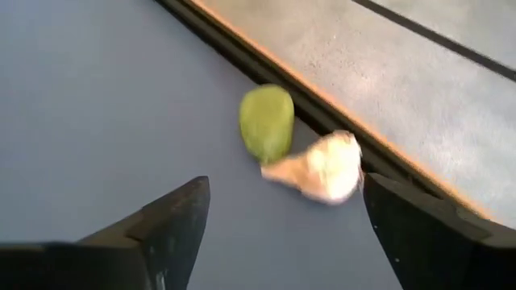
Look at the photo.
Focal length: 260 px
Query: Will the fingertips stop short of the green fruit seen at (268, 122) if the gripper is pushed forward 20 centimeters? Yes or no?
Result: No
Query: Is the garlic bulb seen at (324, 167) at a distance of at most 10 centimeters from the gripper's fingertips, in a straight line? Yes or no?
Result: Yes
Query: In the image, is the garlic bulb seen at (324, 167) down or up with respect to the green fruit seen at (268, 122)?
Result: Down
